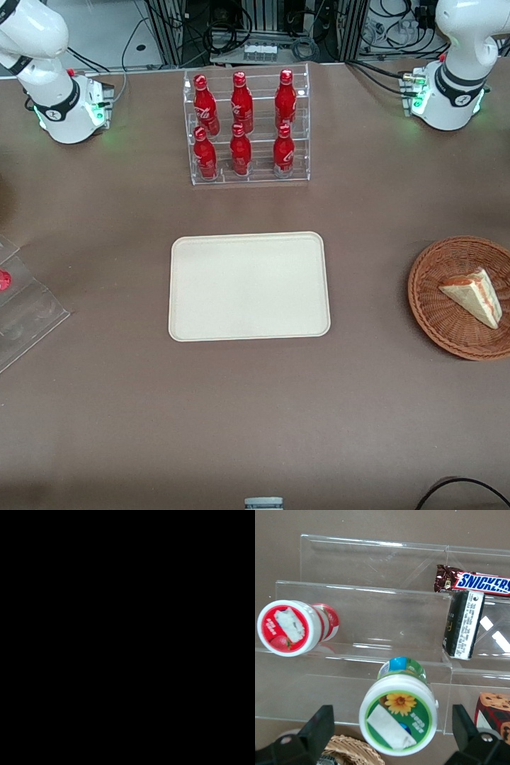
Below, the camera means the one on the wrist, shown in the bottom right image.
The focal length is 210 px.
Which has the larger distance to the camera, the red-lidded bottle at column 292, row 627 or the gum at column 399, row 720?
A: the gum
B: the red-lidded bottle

B: the red-lidded bottle

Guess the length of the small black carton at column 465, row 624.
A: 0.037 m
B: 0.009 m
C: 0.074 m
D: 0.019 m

C: 0.074 m

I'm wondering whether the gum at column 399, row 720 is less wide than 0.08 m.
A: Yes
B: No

A: Yes

